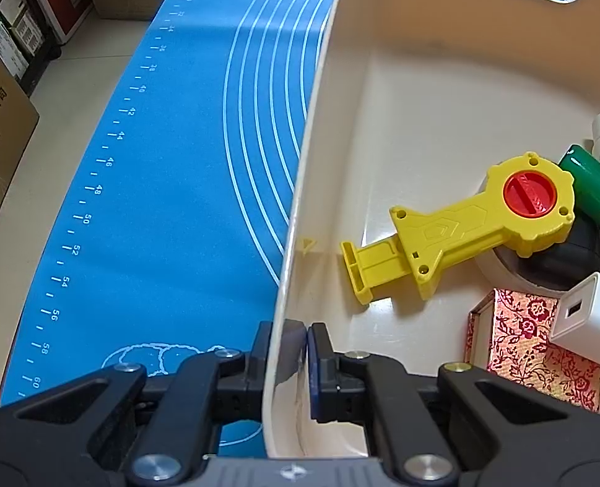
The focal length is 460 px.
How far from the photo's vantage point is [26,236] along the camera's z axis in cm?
74.4

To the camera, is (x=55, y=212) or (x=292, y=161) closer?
(x=292, y=161)

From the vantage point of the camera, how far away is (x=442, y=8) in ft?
0.847

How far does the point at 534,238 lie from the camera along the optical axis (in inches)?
7.26

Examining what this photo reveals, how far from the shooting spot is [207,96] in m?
0.281

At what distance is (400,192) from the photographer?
24.7 centimetres

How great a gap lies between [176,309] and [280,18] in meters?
0.220

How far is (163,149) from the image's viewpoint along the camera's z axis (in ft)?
0.873

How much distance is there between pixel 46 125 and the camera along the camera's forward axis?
0.846 m

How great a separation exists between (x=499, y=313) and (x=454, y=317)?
0.126ft

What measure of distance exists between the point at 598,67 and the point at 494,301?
0.657 ft

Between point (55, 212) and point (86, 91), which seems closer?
point (55, 212)

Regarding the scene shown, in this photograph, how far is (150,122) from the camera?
0.901 feet

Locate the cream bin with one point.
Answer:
(529, 79)

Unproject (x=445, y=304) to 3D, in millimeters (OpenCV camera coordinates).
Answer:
(72, 30, 221)

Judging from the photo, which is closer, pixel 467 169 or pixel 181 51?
pixel 467 169

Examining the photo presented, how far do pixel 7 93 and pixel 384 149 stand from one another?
0.805 metres

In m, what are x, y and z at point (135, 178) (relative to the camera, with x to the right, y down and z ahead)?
(-0.097, -0.038, 0.259)
